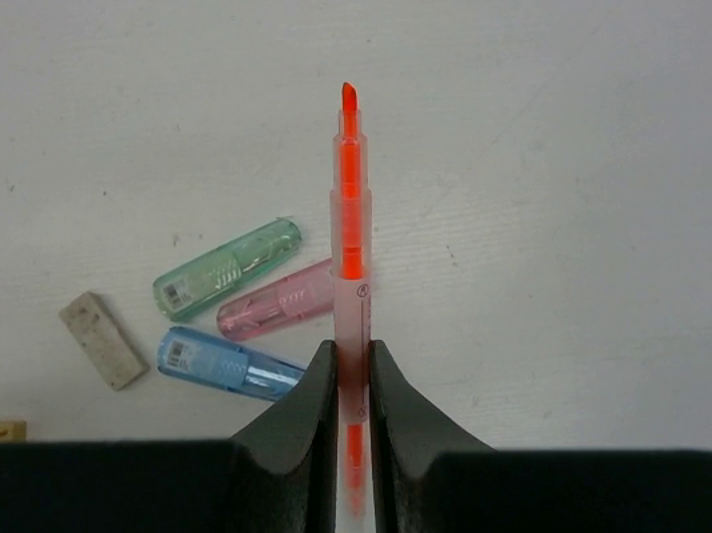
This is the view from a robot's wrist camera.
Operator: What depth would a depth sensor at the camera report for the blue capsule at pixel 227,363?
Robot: 27.6 centimeters from the camera.
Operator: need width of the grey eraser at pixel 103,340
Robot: Roughly 2.3 centimeters.
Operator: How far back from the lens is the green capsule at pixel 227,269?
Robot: Around 28.0 centimeters.
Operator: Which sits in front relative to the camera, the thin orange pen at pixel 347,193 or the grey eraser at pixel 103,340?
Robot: The thin orange pen is nearer the lens.
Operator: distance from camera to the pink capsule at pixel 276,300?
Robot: It's 28.0 centimeters away.
